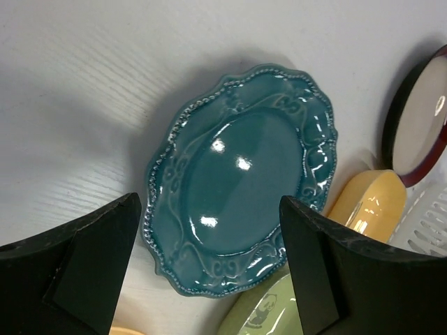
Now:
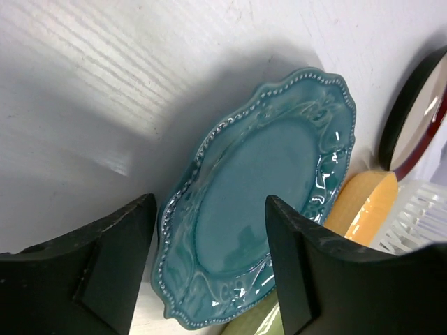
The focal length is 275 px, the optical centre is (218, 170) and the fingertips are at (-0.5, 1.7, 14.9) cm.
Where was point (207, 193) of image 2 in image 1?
[191, 167]
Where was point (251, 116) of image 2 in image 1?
[218, 101]
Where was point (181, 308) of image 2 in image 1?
[171, 268]
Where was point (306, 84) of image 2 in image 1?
[269, 77]
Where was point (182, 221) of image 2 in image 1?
[165, 184]
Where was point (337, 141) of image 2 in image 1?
[319, 134]
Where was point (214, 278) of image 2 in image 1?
[205, 253]
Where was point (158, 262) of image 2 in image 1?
[146, 216]
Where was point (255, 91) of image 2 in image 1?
[219, 80]
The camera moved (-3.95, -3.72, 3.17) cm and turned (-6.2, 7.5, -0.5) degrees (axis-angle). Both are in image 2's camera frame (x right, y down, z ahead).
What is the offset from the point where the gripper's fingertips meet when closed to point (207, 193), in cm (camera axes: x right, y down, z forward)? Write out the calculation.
Match in image 1: (191, 167)
Lens distortion: small
Without the rotation = (191, 167) rotated by (6.2, -7.5, 0.5) degrees = (154, 136)
Parallax in y = 136 - 193 = -57 px
Pixels from centre = 136 - 170 = -34 px
Depth = (focal length * move down - pixels from centre * move ahead) / parallax = (275 * (-3.72) - (-34) * 3.17) / (-57) = (-1023 - (-107.78)) / (-57) = -915.22 / (-57) = 16.1 cm
Right of the camera = (x - centre x) * depth / focal length = (207 - 218) * 16.1 / 275 = -0.6 cm
Down from the camera = (y - centre y) * depth / focal length = (193 - 170) * 16.1 / 275 = 1.3 cm
From the fingertips = (right, down, depth) - fingertips = (-0.6, 1.3, 16.1) - (-0.5, 1.7, 14.9) = (-0.1, -0.4, 1.2) cm
Is that point where the fingertips would close? maybe
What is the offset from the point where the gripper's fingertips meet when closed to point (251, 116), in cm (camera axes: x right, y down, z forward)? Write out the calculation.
Match in image 1: (218, 101)
Lens distortion: small
Without the rotation = (218, 101) rotated by (6.2, -7.5, 0.5) degrees = (182, 67)
Parallax in x = 182 - 251 = -69 px
Pixels from centre = 182 - 218 = -36 px
Depth = (focal length * move right - pixels from centre * move ahead) / parallax = (275 * (-3.95) - (-36) * 3.17) / (-69) = (-1086.25 - (-114.12)) / (-69) = -972.13 / (-69) = 14.1 cm
Right of the camera = (x - centre x) * depth / focal length = (251 - 218) * 14.1 / 275 = 1.7 cm
Down from the camera = (y - centre y) * depth / focal length = (116 - 170) * 14.1 / 275 = -2.8 cm
From the fingertips = (right, down, depth) - fingertips = (1.7, -2.8, 14.1) - (-0.5, 1.7, 14.9) = (2.2, -4.5, -0.8) cm
Is that point where the fingertips would close? no
